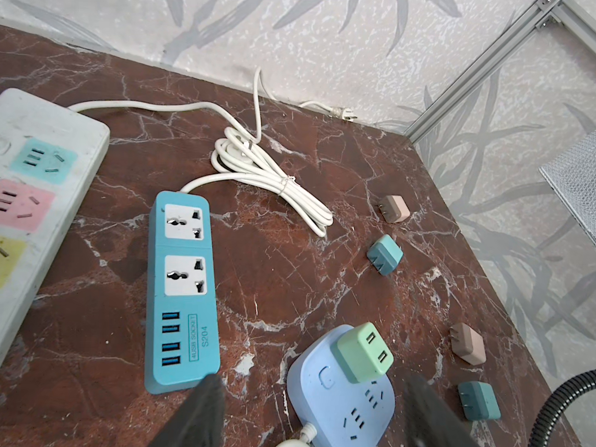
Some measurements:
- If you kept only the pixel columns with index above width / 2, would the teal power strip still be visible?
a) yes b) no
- b
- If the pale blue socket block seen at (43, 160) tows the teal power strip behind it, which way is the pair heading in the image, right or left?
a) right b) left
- b
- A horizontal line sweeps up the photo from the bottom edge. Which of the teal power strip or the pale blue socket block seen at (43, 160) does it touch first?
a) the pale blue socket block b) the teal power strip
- b
